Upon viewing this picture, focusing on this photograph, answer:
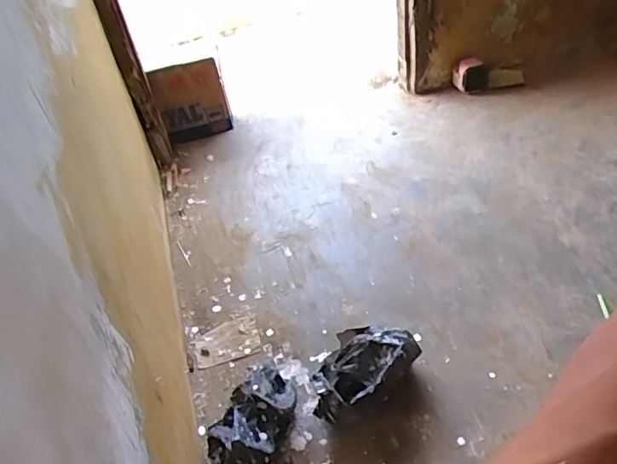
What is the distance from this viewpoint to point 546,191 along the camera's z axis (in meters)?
1.194

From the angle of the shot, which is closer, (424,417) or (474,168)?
(424,417)

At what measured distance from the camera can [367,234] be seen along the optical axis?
116.4 cm

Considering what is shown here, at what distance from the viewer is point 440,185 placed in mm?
1271

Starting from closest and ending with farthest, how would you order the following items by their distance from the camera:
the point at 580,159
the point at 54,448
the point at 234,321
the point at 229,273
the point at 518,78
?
1. the point at 54,448
2. the point at 234,321
3. the point at 229,273
4. the point at 580,159
5. the point at 518,78

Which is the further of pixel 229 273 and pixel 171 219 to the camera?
pixel 171 219

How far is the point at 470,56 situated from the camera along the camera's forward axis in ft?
5.271

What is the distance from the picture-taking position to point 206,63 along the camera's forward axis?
142.5 centimetres

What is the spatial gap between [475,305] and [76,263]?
744 millimetres

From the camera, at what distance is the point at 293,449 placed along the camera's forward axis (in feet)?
2.704

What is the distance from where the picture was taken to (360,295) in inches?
41.10

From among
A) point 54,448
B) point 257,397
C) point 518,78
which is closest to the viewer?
point 54,448

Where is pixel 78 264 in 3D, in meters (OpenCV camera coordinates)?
(-0.223, 0.032, 0.508)

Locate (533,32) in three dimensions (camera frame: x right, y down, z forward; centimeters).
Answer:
(69.9, -61.7, 162.0)

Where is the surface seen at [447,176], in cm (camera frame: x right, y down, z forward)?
(34.8, -13.9, 130.4)

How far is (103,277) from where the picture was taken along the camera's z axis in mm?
590

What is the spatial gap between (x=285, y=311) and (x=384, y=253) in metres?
0.252

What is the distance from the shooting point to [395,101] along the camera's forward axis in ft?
5.226

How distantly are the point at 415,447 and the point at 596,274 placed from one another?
52.8cm

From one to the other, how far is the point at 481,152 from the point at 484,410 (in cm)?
75.5

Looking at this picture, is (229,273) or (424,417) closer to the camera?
(424,417)

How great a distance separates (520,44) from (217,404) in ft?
4.619

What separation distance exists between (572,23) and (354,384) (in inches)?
55.33
